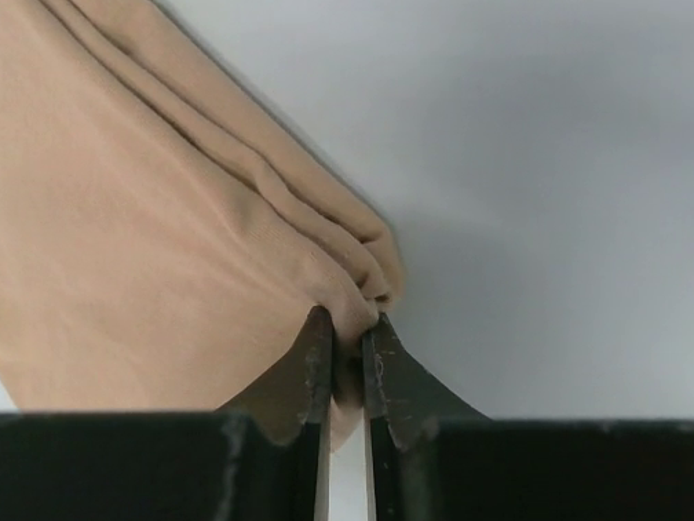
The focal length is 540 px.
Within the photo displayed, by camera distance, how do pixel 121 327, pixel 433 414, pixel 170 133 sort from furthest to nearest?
pixel 121 327
pixel 170 133
pixel 433 414

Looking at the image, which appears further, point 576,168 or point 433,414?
point 576,168

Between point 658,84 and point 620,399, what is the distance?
0.226 ft

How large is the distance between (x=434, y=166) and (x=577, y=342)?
5.3cm

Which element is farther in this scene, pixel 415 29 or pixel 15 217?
pixel 15 217

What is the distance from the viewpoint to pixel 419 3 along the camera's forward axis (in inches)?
4.57

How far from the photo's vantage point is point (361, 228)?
0.141 metres

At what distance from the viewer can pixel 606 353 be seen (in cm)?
11.9

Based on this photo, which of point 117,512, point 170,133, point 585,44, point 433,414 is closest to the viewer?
point 117,512

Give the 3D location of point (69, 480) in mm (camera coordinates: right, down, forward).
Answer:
(-17, 13, 32)

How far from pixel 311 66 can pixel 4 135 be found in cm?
12.9

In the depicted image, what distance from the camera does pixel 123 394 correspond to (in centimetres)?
21.8

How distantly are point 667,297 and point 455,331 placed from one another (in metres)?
0.050

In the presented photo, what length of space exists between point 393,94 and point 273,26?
0.128 feet

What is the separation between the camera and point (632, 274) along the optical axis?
11.1 cm

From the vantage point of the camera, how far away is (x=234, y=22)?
146 mm

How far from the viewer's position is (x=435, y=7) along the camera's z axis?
4.50 inches

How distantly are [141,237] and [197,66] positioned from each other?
57 mm

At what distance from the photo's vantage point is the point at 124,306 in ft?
0.640

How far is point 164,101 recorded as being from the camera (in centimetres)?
15.4

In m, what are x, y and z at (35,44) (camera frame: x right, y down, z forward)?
(-0.097, -0.067, 0.167)

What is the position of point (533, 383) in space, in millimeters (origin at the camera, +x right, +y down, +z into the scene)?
(46, 31, 133)

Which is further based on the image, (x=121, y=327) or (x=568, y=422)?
(x=121, y=327)
